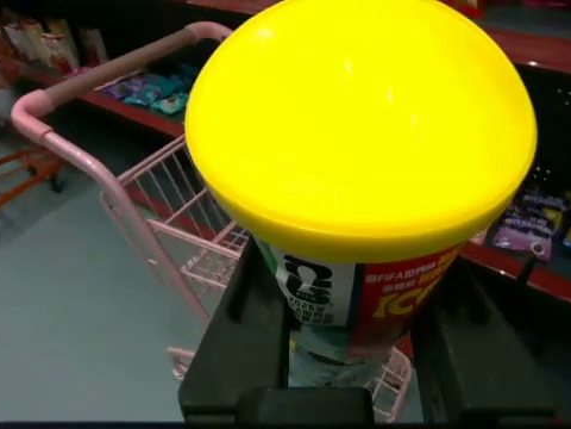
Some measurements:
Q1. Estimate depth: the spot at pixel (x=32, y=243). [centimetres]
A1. 163.2

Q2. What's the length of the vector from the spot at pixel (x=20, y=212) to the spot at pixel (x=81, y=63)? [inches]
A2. 27.5

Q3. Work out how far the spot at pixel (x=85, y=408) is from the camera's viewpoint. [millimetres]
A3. 1147

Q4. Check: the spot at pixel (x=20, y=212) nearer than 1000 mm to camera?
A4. no

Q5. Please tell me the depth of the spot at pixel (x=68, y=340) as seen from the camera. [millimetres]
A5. 1309

